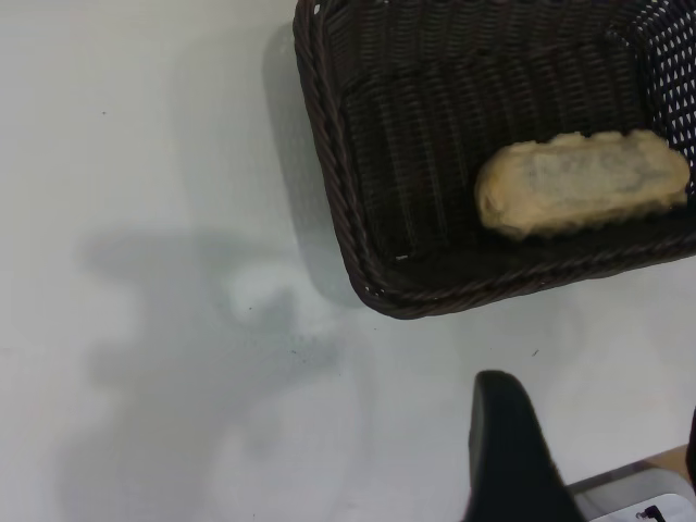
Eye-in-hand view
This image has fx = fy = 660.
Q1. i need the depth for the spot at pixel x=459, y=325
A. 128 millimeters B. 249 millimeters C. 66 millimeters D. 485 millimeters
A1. D.

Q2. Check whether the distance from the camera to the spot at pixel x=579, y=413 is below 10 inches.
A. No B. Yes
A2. A.

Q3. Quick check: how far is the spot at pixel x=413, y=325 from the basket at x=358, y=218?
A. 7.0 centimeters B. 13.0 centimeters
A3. B.

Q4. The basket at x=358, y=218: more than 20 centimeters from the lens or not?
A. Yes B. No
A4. A.

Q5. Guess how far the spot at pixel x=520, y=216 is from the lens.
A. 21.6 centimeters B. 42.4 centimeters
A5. B.

